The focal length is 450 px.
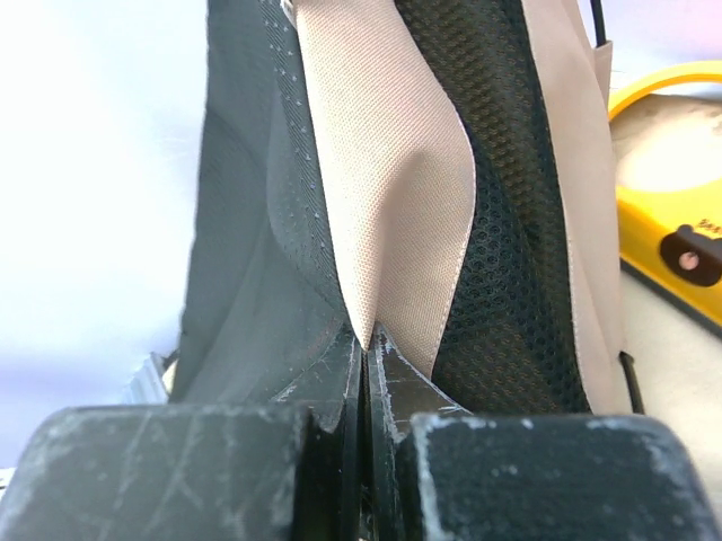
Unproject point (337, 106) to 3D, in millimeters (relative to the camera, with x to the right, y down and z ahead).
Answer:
(-9, -50, 131)

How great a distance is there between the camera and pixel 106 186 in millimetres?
658

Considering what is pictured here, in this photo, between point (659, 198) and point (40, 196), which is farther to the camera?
point (40, 196)

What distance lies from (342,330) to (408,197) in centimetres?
4.5

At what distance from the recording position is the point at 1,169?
0.580 meters

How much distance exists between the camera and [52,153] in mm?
603

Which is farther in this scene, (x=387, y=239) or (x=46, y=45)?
(x=46, y=45)

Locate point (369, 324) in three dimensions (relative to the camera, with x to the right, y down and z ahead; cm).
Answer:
(0.0, 1.3, 12.4)

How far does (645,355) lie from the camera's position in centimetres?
36.9

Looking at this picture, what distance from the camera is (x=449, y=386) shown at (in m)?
0.144

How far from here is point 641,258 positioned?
38.5 centimetres

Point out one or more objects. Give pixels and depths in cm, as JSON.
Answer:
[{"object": "tan fabric", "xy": [395, 169], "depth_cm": 13.1}, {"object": "yellow feeder", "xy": [671, 237], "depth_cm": 35.2}]

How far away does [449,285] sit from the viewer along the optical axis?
144mm

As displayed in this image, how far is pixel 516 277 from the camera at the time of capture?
0.490 ft

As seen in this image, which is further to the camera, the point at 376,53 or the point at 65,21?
the point at 65,21

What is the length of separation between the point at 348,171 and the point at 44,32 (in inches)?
25.01

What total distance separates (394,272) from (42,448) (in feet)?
0.363

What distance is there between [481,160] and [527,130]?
0.091 feet
